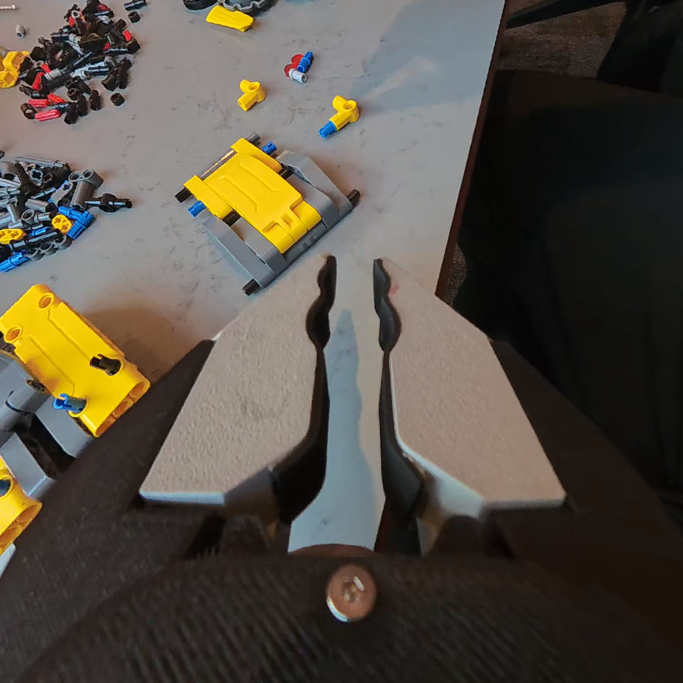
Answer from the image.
camera-to-point at (341, 235) distance:
190 millimetres
range to the point at (350, 397):
164 millimetres
the point at (504, 432) z-depth:
75 millimetres
straight-line distance the point at (341, 235) to the point at (132, 23):
262 millimetres
measured depth of the point at (132, 23):
291 millimetres
camera range gap the point at (682, 415) over the point at (296, 483):
145 millimetres
camera range to the point at (456, 114):
199 millimetres
